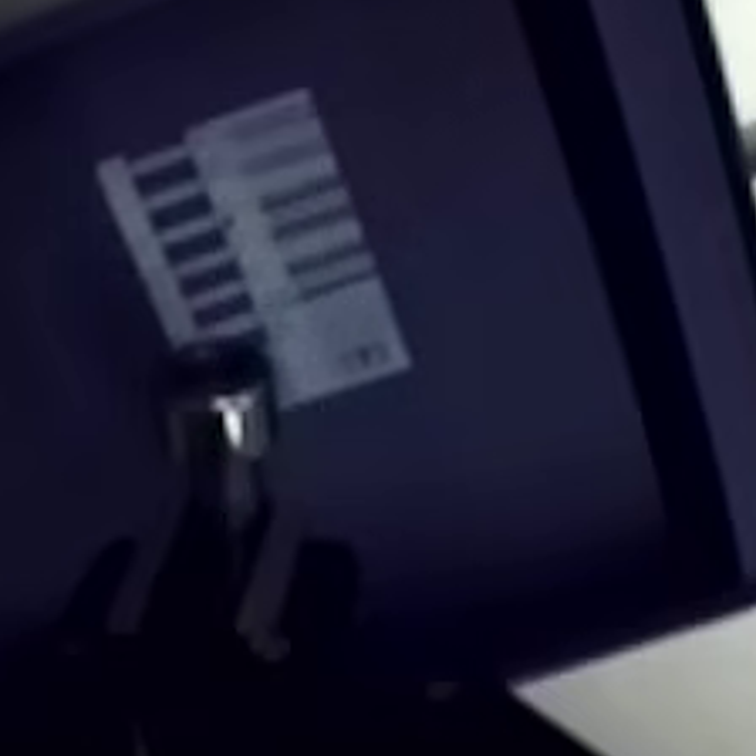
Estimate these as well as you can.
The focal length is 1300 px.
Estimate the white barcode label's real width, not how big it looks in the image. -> The white barcode label: about 3.6 centimetres.
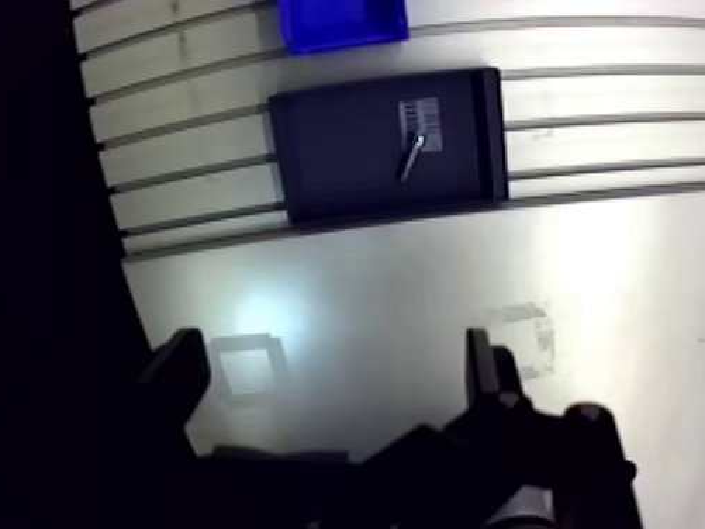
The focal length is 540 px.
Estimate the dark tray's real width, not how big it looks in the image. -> The dark tray: about 13.0 centimetres.
